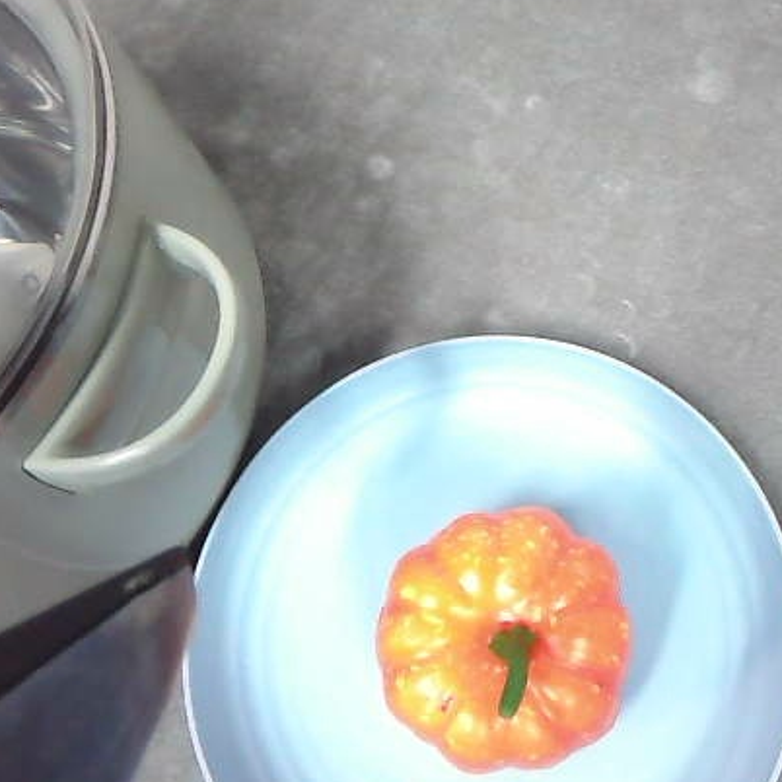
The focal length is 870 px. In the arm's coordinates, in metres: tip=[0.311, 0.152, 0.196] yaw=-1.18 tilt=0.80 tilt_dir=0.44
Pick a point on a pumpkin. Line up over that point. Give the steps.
Pumpkin: at (506, 635)
Spot straight below the gripper: (521, 674)
Offset right in the image ≈ -0.004 m
Offset up in the image ≈ 0.010 m
Image right, in the arm's axes = (cos(yaw), sin(yaw)) = (cos(-1.18), sin(-1.18)) = (0.381, -0.925)
Image up, in the arm's axes = (-sin(yaw), cos(yaw)) = (0.925, 0.381)
Move = offset right · image right + offset up · image up = -0.004 · (0.381, -0.925) + 0.010 · (0.925, 0.381) = (0.008, 0.008) m
New position = tip + move = (0.311, 0.152) + (0.008, 0.008) = (0.319, 0.160) m
Distance to move = √(0.008² + 0.008²) = 0.011 m
Lined up before the move (within 0.02 m)? 0.011 < 0.02, so yes
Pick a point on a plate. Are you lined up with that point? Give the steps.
Plate: at (683, 502)
Spot straight below the gripper: (521, 674)
Offset right in the image ≈ 0.057 m
Offset up in the image ≈ 0.064 m
Image right, in the arm's axes = (cos(yaw), sin(yaw)) = (cos(-1.18), sin(-1.18)) = (0.381, -0.925)
Image up, in the arm's axes = (-sin(yaw), cos(yaw)) = (0.925, 0.381)
Move = offset right · image right + offset up · image up = 0.057 · (0.381, -0.925) + 0.064 · (0.925, 0.381) = (0.081, -0.028) m
New position = tip + move = (0.311, 0.152) + (0.081, -0.028) = (0.392, 0.124) m
Distance to move = √(0.081² + (-0.028)²) = 0.086 m
Lined up (within 0.02 m)? 0.086 ≥ 0.02, so no
